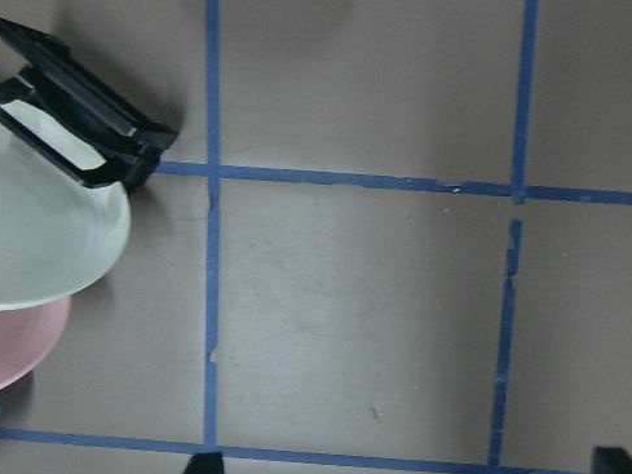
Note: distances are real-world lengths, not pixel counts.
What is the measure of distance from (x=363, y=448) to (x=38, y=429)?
0.933ft

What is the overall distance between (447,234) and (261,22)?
22.0cm

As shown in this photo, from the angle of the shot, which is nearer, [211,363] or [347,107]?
[347,107]

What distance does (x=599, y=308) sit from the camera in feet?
1.547

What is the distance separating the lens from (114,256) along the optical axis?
44.7cm

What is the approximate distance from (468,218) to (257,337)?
7.87 inches

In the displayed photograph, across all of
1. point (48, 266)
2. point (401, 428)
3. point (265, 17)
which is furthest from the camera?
point (401, 428)

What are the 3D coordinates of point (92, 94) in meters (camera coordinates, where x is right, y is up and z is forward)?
(-0.157, 0.100, 0.435)

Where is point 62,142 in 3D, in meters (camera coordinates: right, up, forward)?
(-0.193, 0.072, 0.473)

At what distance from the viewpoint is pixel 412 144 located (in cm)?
46.9

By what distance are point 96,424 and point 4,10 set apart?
1.136 feet

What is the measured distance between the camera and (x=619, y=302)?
46.9cm

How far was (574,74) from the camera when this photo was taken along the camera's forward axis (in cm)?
44.9

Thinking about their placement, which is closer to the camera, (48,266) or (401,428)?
(48,266)

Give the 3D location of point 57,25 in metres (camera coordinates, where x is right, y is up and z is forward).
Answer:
(-0.201, 0.165, 0.484)

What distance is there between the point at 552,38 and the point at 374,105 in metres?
0.145

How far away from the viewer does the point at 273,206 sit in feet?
1.598

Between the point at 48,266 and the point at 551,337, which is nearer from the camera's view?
the point at 48,266

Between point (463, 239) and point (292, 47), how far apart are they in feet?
0.663

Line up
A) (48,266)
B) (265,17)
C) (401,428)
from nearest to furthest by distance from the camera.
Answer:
1. (48,266)
2. (265,17)
3. (401,428)

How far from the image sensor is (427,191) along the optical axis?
0.473m

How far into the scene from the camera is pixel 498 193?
46.7 centimetres

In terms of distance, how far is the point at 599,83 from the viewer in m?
0.448
